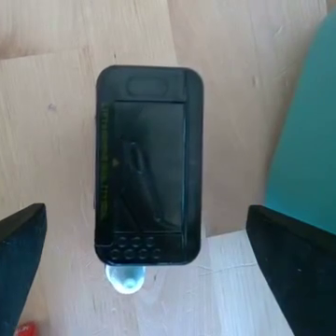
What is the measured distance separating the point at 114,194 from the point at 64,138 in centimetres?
8.7

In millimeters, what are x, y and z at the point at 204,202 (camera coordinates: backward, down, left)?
(-174, 19, -20)

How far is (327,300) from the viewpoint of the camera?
0.256ft

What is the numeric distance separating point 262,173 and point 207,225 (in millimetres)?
43

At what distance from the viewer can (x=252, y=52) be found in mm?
177

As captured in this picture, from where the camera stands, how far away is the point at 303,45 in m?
0.185

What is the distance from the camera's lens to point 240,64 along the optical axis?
0.176 metres

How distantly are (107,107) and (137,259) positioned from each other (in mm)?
43

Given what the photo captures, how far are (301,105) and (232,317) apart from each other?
0.124m

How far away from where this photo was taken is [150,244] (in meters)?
0.084

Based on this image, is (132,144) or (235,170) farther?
(235,170)

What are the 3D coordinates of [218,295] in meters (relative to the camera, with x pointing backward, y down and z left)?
(-0.178, 0.072, -0.028)

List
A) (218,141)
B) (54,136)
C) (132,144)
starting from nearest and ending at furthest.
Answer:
(132,144), (54,136), (218,141)

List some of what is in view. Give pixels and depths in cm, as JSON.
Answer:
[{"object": "black lid", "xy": [149, 163], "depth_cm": 8.2}]

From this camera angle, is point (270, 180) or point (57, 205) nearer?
point (57, 205)

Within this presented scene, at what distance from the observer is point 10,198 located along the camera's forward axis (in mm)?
149

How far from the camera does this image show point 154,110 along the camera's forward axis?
0.082 metres

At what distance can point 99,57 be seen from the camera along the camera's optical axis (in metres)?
0.157
